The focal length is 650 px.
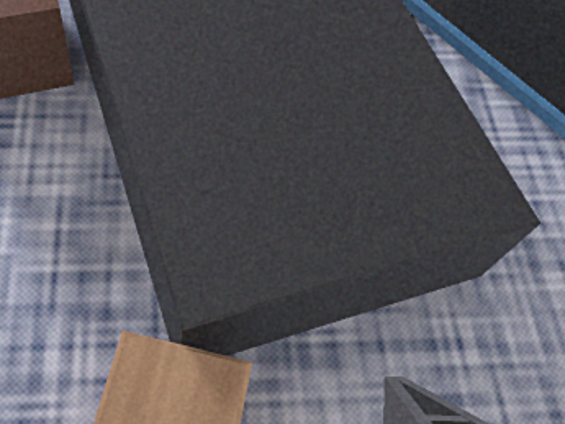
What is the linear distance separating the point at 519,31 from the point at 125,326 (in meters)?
0.180

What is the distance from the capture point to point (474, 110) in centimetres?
24.0

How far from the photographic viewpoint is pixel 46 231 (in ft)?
0.630

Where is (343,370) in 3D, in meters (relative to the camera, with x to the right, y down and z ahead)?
(0.017, 0.045, 0.188)

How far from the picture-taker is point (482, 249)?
0.178 meters

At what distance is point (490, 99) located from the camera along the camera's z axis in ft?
0.799

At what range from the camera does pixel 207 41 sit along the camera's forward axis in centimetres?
18.6

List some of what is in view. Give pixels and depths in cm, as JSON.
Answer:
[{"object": "box", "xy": [279, 117], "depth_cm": 17.7}, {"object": "block", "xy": [167, 423], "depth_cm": 14.3}]

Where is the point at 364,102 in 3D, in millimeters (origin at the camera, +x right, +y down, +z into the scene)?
(23, -31, 184)

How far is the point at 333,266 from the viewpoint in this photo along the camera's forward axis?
0.523 feet

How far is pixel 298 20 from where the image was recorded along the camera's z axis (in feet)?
0.640

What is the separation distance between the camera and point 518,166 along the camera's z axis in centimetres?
23.1
